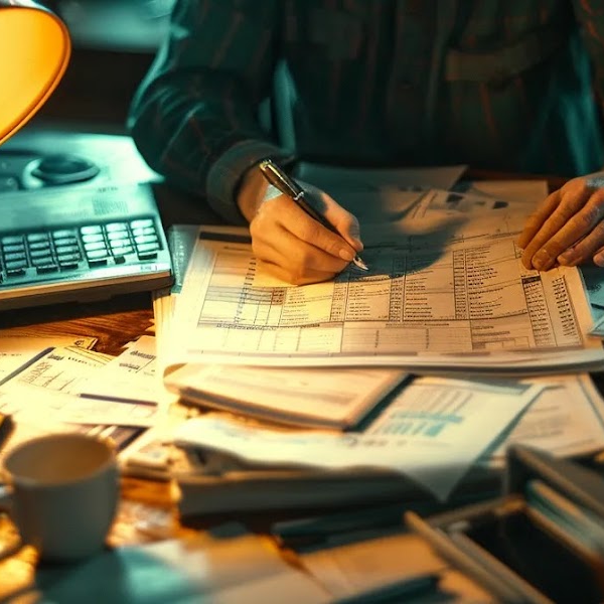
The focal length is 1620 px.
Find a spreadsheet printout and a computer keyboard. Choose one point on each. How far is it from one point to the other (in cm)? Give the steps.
Spreadsheet printout: at (389, 310), depth: about 128.5 cm
Computer keyboard: at (23, 258), depth: about 138.5 cm
Gap in the image plane: about 31.8 cm
Depth gap = 138.5 - 128.5 = 10.0 cm
Total distance = sqrt(gap in the image plane^2 + depth gap^2) = sqrt(31.8^2 + 10.0^2) = 33.3 cm
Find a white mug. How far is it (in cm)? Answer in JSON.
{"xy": [51, 498], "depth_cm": 98.1}
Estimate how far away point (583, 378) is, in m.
1.168
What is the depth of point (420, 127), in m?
1.790
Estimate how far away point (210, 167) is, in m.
1.552
